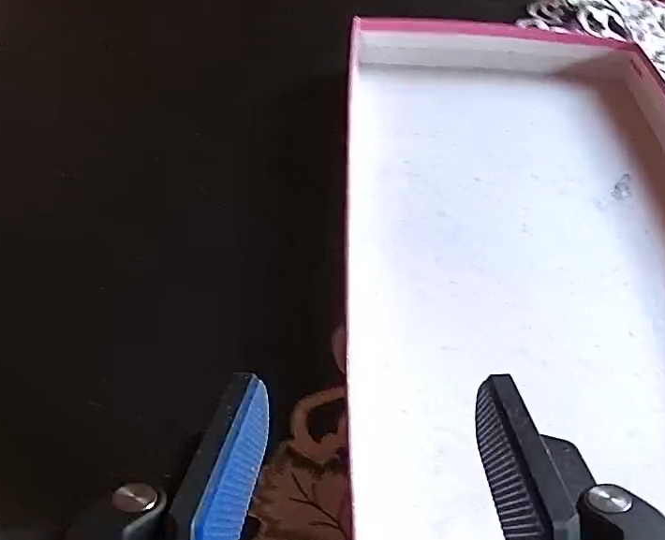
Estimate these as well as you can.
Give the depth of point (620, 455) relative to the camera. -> The depth is 0.189 m.
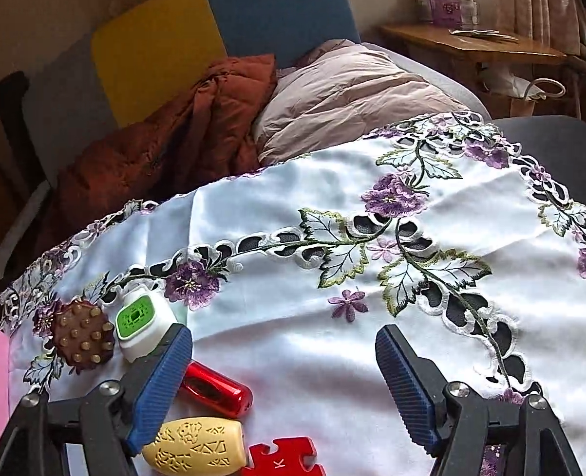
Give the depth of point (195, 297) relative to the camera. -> The depth is 0.251 m.
